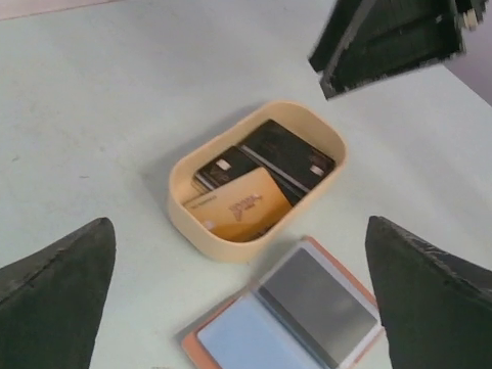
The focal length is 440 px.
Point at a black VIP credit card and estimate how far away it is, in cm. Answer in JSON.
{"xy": [298, 163], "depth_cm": 44.6}
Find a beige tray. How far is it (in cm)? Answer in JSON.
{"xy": [288, 112], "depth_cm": 46.9}
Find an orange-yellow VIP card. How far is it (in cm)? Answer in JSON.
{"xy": [237, 210], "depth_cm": 40.0}
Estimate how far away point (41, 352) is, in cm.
9.5
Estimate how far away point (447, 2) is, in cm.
23.4
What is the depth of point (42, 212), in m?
0.37
